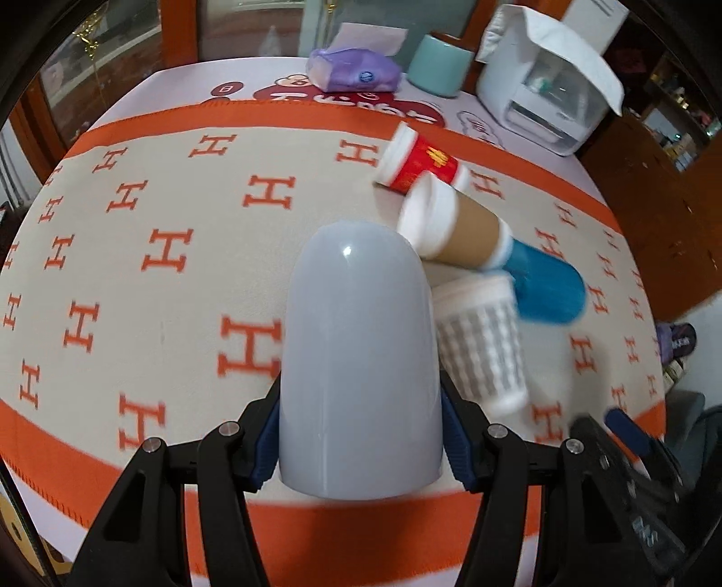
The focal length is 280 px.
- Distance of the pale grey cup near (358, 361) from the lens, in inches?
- It's 3.2 inches away.
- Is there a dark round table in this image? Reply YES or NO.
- NO.
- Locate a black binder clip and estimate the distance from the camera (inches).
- I'd need a view that shows the black binder clip, and this one doesn't.
